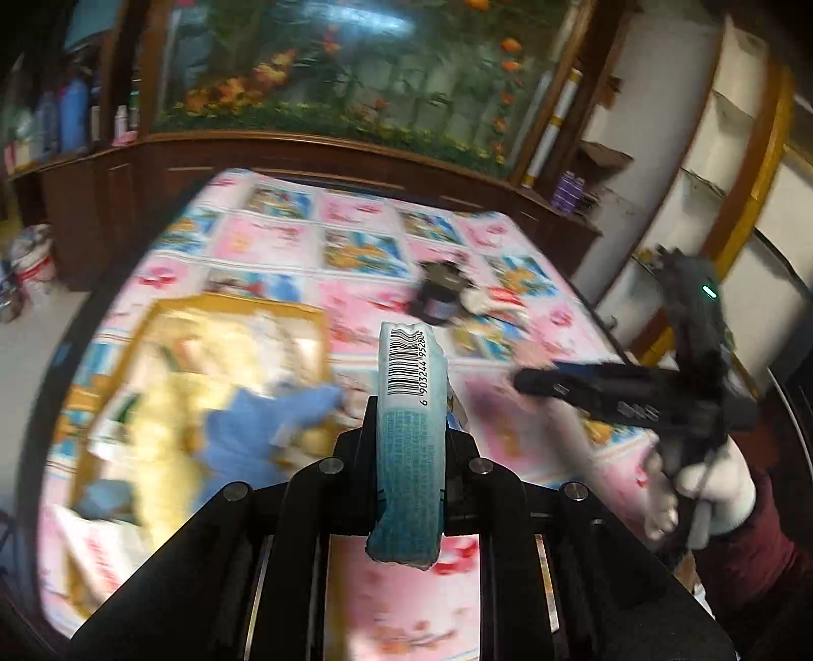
How wide does the blue packet measure? Use cm.
1.9
I want to know how far the blue packet is from the camera. Use cm.
8.3
